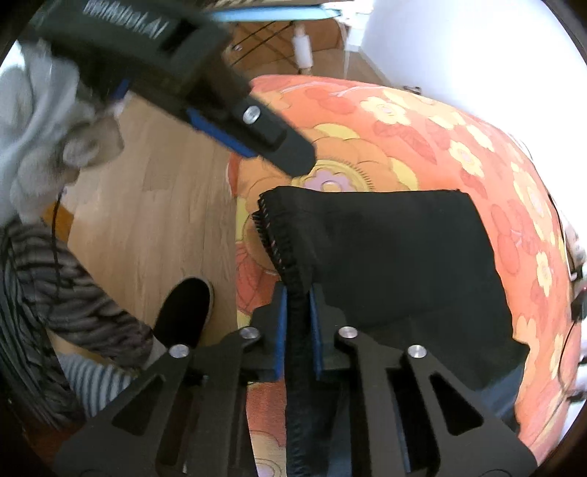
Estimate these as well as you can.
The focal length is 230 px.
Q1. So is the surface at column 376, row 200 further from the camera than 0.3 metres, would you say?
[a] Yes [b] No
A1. [b]

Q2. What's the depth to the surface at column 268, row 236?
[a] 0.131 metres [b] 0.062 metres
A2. [a]

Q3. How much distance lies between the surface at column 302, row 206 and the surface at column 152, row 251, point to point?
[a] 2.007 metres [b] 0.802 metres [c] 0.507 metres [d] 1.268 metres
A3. [c]

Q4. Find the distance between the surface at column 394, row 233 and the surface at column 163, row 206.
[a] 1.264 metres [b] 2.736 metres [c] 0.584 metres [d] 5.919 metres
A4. [c]

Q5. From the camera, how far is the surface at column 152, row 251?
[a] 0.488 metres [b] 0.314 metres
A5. [a]

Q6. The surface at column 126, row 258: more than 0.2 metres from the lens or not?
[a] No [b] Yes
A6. [b]

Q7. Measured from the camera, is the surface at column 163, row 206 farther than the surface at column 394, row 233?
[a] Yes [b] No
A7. [a]

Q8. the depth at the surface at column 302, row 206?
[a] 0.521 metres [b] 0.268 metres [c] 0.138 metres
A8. [c]

